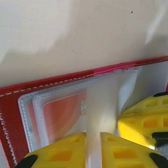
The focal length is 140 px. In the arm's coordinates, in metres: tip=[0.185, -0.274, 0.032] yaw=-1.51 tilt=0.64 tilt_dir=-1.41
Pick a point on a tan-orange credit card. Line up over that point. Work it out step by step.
Tan-orange credit card: at (64, 115)
Spot straight below the gripper: (88, 134)
Gap right in the image ≈ -0.016 m
Gap up in the image ≈ 0.021 m
Image right, in the arm's axes = (cos(yaw), sin(yaw)) = (cos(-1.51), sin(-1.51)) = (0.061, -0.998)
Image up, in the arm's axes = (-sin(yaw), cos(yaw)) = (0.998, 0.061)
Move = gap right × image right + gap up × image up = -0.016 × (0.061, -0.998) + 0.021 × (0.998, 0.061) = (0.020, 0.017) m
New position = tip + move = (0.185, -0.274) + (0.020, 0.017) = (0.205, -0.257) m
Length of the move = √(0.020² + 0.017²) = 0.026 m
Lined up before the move (within 0.02 m)? 0.026 ≥ 0.02, so no
